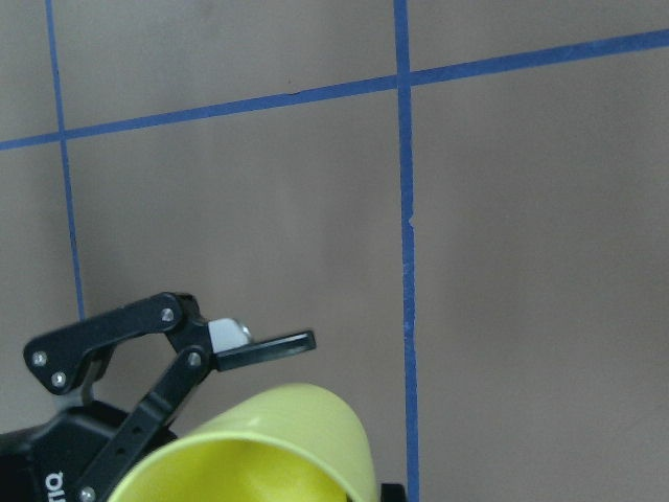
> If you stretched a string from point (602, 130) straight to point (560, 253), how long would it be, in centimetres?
Best guess: 8.2 centimetres.
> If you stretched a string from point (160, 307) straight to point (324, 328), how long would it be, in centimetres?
Best guess: 21.7 centimetres.
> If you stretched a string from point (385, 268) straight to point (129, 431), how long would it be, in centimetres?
Best guess: 23.0 centimetres.
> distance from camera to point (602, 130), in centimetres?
It's roughly 30.1 centimetres from the lens.
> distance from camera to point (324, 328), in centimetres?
I'd estimate 41.0 centimetres.
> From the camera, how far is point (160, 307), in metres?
About 0.208 metres.
